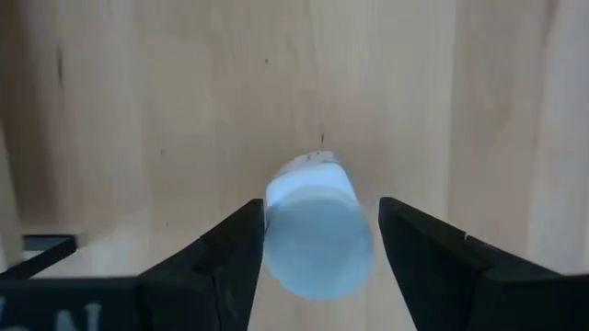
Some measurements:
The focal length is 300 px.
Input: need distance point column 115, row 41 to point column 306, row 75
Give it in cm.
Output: approx. 11.8 cm
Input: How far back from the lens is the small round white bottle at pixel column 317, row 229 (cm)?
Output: approx. 10.2 cm
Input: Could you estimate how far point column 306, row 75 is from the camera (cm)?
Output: approx. 17.1 cm
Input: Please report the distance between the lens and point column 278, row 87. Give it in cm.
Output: approx. 17.4 cm
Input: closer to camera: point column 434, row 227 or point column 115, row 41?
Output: point column 434, row 227
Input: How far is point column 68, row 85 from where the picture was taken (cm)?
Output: approx. 18.3 cm
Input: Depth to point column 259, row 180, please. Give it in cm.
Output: approx. 18.4 cm
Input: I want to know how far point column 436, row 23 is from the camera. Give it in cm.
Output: approx. 16.1 cm
